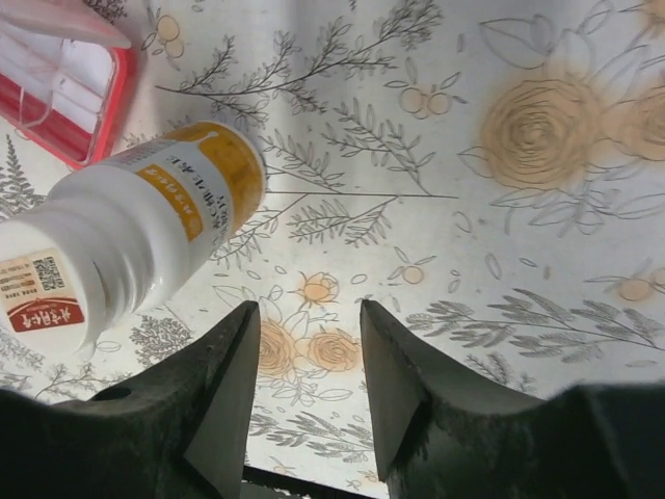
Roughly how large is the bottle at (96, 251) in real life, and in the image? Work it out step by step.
True size ≈ 11.0 cm
Opposite edges: (4, 319), (247, 140)
Size in pixels = √((247 - 4)² + (319 - 140)²) = 302 px
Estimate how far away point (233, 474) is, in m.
0.10
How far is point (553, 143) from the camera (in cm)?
16.6
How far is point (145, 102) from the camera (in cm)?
20.5
